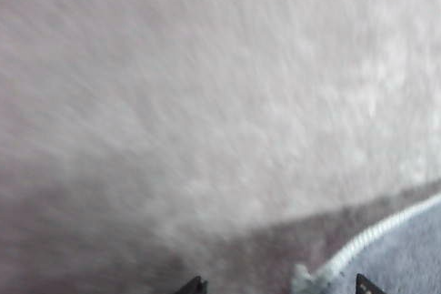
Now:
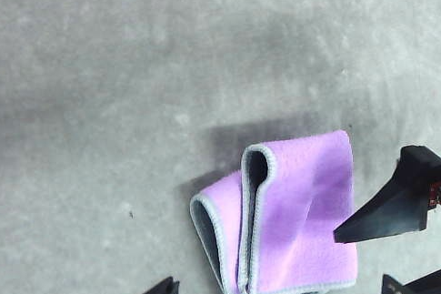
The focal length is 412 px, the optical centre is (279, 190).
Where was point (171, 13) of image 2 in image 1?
[273, 258]
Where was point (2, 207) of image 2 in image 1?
out of view
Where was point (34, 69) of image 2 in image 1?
out of view
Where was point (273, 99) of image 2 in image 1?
out of view
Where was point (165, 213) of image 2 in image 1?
out of view
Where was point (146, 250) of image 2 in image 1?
out of view
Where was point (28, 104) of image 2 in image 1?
out of view
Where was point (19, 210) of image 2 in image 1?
out of view
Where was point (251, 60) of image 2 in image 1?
out of view
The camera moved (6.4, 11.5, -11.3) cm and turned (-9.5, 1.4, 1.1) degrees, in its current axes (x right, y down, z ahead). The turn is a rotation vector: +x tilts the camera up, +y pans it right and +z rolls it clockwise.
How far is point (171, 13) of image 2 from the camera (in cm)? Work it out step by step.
Match in image 1: (273, 258)
Lens distortion: small
With the camera's turn undone = (273, 258) rotated by (9.5, -1.4, -1.1) degrees = (264, 189)
Parallax in y = 189 − 13 = 176 px
Pixels from centre = 189 − 190 = -1 px
Depth = (focal length × move down − pixels from centre × move ahead) / parallax = (412 × 11.5 − (-1) × (-11.3)) / 176 = (4738 − 11.3) / 176 = 4726.7 / 176 = 26.9 cm
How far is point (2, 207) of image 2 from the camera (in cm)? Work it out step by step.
Match in image 1: out of view, so can't triangulate
Estimated depth ≈ 20.6 cm
